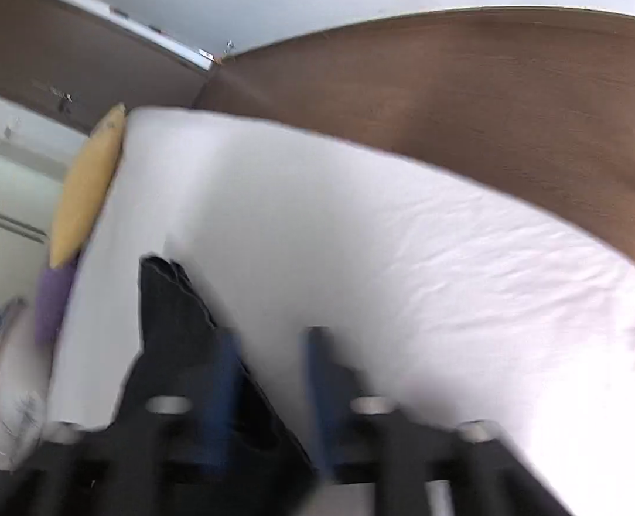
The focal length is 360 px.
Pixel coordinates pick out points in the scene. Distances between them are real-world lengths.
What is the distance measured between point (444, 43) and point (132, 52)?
2.738 meters

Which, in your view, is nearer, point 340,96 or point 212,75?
point 340,96

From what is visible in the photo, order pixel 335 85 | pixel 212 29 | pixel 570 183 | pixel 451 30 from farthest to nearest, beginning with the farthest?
pixel 212 29, pixel 335 85, pixel 451 30, pixel 570 183

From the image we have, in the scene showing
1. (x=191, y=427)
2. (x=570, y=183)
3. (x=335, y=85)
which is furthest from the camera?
(x=335, y=85)

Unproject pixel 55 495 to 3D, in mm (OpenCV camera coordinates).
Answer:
(-48, 47, 45)

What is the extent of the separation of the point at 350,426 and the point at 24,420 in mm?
1439

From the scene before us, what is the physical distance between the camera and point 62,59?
85.54 inches

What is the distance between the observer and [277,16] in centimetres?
164.8

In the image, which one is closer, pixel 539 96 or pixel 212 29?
pixel 539 96

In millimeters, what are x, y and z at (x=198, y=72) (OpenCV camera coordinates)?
(-1035, -1682, 2851)

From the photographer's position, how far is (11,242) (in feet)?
6.932

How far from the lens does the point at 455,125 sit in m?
0.918

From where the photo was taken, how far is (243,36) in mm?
2050

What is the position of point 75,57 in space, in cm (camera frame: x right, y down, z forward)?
(-201.3, -171.4, 223.3)

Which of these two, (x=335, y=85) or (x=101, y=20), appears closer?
(x=335, y=85)

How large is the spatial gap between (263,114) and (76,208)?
121.6 cm

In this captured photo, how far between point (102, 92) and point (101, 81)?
0.356ft

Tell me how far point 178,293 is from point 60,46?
3.323 metres

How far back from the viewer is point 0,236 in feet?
6.706

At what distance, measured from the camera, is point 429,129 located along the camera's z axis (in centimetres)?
98.4

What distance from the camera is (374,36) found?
1.300 m

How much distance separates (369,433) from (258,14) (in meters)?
2.152

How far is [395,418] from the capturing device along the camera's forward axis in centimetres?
7.9
